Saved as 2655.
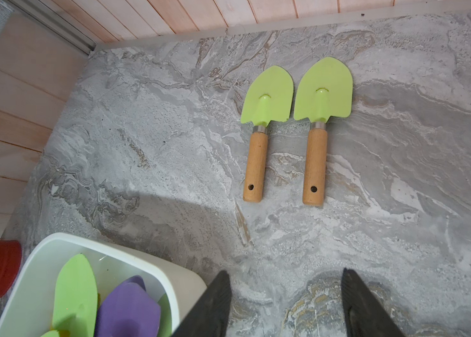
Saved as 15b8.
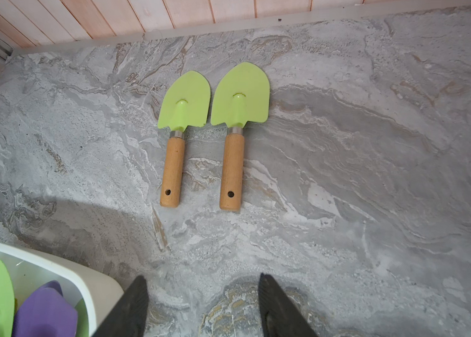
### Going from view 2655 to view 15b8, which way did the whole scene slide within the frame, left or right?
left

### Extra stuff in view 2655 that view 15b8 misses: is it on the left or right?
left

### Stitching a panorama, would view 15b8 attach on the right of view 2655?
yes

